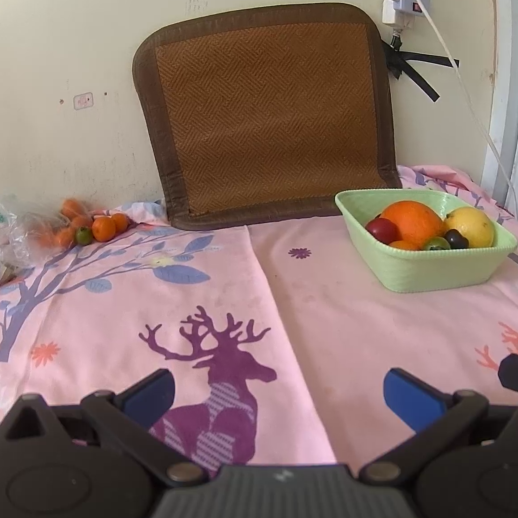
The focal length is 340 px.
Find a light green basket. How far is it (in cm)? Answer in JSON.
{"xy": [433, 273], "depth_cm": 28.4}
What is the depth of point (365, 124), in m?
0.481
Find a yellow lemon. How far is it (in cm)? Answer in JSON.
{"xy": [473, 226], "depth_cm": 30.3}
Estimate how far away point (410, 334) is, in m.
0.260
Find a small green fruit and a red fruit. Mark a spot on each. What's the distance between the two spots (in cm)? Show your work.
Small green fruit: pixel (437, 244), depth ≈ 28.7 cm
Red fruit: pixel (383, 229), depth ≈ 30.1 cm
Offset in the image plane ≈ 5.2 cm
Depth offset = 30.1 − 28.7 = 1.4 cm
Straight-line distance = √(offset in the image plane² + depth offset²) = √(5.2² + 1.4²) = 5.4 cm
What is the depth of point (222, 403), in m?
0.213
